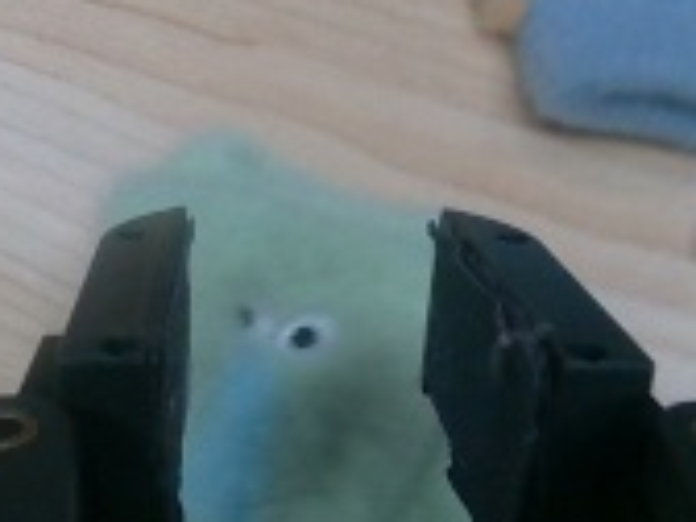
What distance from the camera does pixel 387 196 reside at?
0.617 feet

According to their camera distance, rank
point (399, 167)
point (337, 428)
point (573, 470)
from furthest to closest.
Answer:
point (399, 167), point (337, 428), point (573, 470)

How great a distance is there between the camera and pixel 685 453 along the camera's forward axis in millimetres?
69

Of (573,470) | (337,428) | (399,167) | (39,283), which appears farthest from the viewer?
(399,167)

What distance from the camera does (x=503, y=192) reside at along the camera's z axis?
193 millimetres

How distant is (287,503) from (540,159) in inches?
3.96

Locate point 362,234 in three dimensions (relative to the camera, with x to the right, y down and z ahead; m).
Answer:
(0.002, -0.005, 0.154)

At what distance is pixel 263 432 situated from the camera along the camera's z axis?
136 mm

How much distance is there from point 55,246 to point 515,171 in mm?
96

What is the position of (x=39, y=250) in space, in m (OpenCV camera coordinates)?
(-0.061, -0.002, 0.172)

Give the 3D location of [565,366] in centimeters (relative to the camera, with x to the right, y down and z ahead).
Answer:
(1.6, 0.8, 7.0)

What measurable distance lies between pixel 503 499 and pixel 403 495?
57 mm

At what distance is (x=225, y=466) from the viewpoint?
13.5 cm

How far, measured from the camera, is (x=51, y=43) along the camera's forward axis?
0.193 meters

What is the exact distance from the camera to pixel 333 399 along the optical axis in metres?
0.138

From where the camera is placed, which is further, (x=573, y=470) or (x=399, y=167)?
(x=399, y=167)

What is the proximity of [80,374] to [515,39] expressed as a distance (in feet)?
0.513

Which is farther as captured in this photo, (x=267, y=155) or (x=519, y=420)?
(x=267, y=155)

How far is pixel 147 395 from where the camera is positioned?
69 millimetres

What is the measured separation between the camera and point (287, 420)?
13.7 cm

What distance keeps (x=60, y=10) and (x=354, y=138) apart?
73mm

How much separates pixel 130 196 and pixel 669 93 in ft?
0.359

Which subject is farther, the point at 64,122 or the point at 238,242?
the point at 64,122
